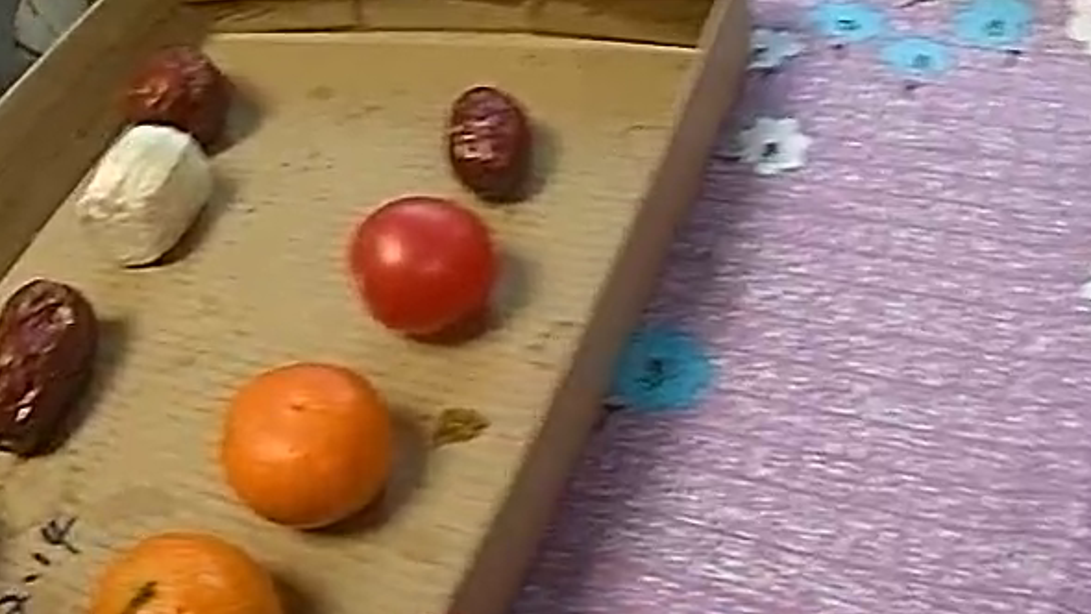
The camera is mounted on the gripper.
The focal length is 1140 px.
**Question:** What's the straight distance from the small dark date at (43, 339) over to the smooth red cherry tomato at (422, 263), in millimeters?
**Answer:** Roughly 96 mm.

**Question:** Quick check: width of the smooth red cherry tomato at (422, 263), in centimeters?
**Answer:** 3.1 cm

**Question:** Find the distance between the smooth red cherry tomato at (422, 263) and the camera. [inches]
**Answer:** Depth: 9.4 in.

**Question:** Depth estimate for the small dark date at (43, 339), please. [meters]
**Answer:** About 0.261 m.

